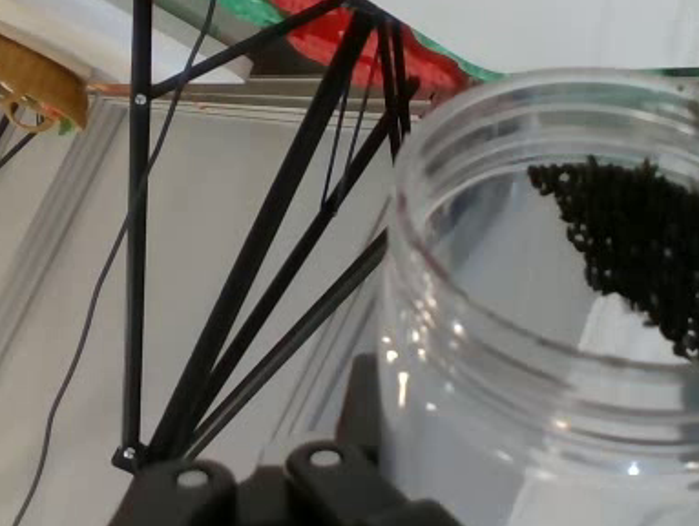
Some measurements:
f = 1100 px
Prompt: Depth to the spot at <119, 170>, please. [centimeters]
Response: 260.5

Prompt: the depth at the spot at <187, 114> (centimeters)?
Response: 218.8

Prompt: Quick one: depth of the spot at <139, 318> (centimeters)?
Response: 91.6

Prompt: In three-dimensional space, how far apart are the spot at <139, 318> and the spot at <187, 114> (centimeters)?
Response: 132.6

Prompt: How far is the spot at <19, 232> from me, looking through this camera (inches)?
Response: 112.5

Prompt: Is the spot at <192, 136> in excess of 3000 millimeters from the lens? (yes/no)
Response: No.

